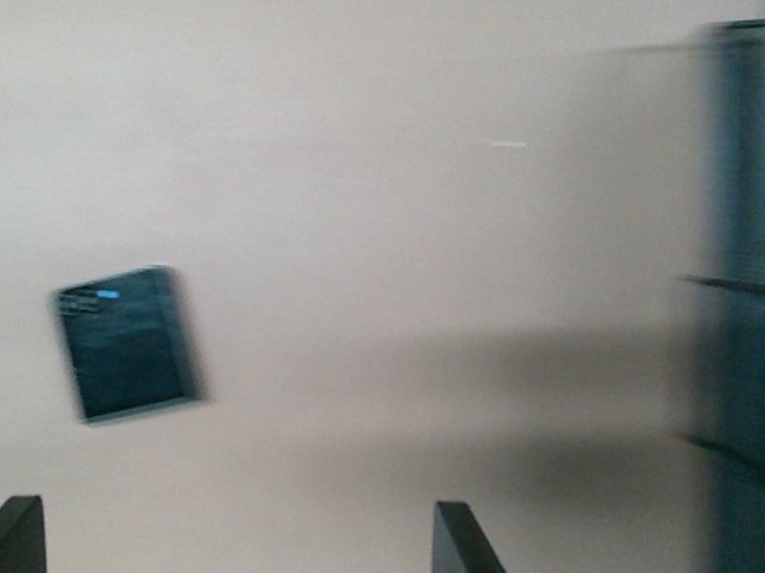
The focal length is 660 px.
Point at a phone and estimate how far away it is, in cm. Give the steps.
Position in the image: (125, 341)
Endpoints: (112, 277), (142, 411)
Size in pixels = sqrt((142 - 112)^2 + (411 - 277)^2) = 137 px
True size: about 8.3 cm
Depth = focal length * true size / size in pixels = 660 * 8.3 / 137 = 40.0 cm
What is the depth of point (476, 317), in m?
0.375
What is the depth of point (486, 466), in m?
0.380
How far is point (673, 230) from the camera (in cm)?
35.8
